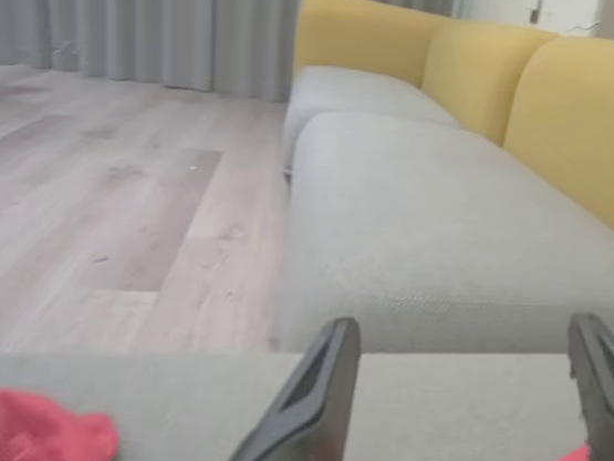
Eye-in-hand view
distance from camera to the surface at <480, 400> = 36.8cm
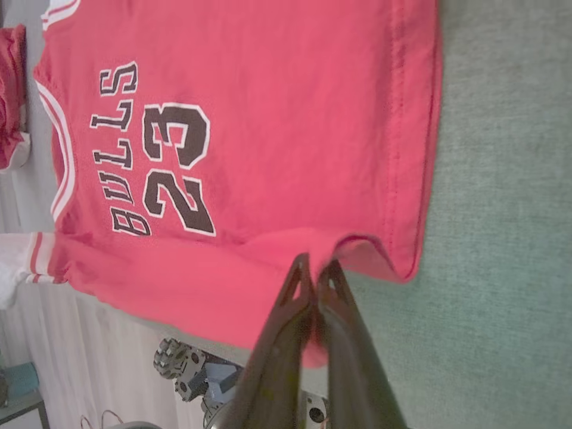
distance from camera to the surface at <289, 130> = 16.9cm
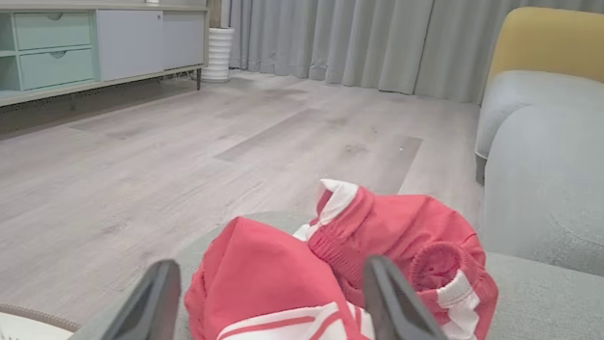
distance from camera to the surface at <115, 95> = 278.4cm
